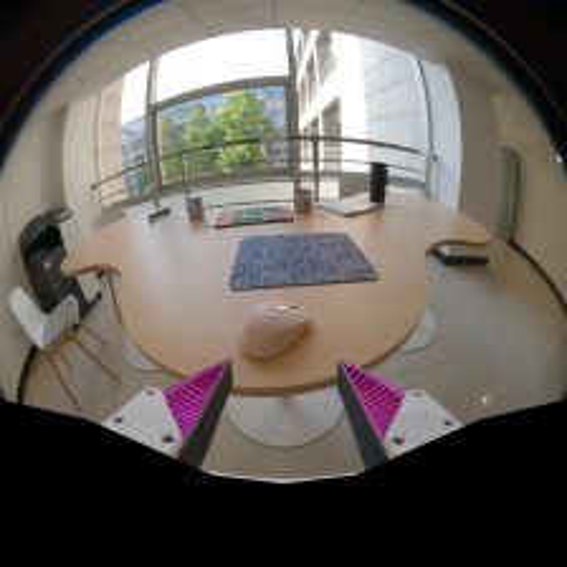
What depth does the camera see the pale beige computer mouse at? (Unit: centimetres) 28.3 centimeters.
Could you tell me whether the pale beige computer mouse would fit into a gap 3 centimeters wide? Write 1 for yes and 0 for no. 0
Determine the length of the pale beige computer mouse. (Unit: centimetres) 9.5 centimeters.
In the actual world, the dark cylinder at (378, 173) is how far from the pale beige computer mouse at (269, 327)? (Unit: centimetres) 96.5 centimeters.
